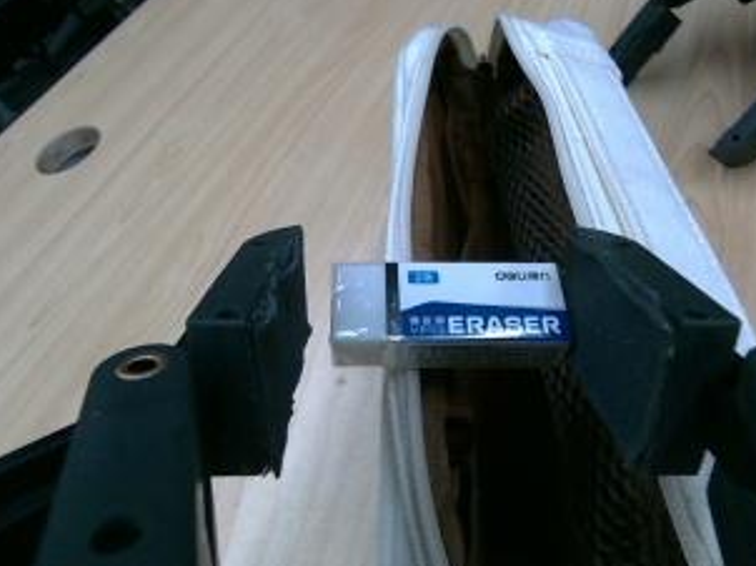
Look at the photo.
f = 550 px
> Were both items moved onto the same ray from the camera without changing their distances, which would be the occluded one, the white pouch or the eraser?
The white pouch.
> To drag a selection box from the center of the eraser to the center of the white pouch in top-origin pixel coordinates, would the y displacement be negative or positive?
Negative.
